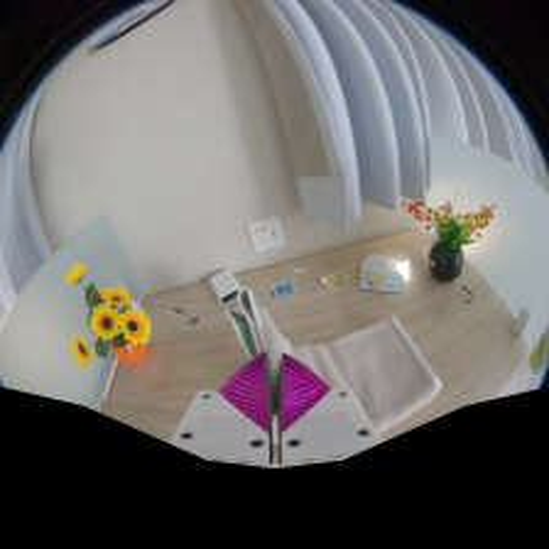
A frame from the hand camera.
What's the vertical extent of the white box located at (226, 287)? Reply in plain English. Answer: It's 27 millimeters tall.
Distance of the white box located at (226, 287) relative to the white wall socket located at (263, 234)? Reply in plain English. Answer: The distance is about 175 millimeters.
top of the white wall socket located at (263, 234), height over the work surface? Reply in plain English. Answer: Its top is 130 millimeters up.
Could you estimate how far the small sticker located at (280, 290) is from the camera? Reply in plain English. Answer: Depth: 527 millimeters.
